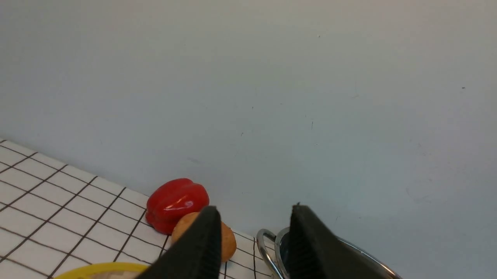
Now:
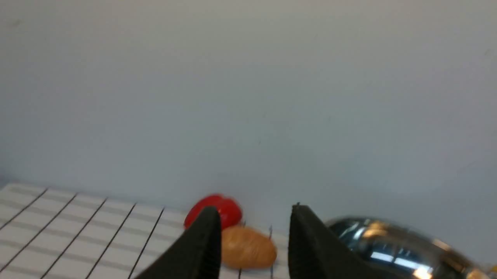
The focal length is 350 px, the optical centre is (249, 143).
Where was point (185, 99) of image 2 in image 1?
[175, 79]
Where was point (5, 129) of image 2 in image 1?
out of view
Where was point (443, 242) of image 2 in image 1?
[388, 269]
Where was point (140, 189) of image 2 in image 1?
[104, 163]
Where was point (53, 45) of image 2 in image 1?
out of view
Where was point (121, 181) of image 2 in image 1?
[86, 150]
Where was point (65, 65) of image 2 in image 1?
[60, 17]
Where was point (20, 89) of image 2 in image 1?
[4, 31]
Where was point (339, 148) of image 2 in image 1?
[311, 159]
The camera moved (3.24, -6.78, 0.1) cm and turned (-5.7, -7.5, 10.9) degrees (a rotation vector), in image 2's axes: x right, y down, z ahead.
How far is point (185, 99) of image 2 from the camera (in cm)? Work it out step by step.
In image 1: (175, 79)
Lens distortion: small
With the camera's turn undone = (175, 79) rotated by (5.7, 7.5, -10.9) degrees = (207, 55)
Parallax in y = 55 − 99 = -44 px
Pixels from centre = 55 − 143 = -88 px
Depth = (focal length × move down − pixels from centre × move ahead) / parallax = (350 × (-6.78) − (-88) × 0.1) / (-44) = (-2373 − (-8.8)) / (-44) = -2364.2 / (-44) = 53.7 cm
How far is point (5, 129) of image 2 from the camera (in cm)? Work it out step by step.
In image 1: out of view, so can't triangulate
Depth ≈ 55.7 cm
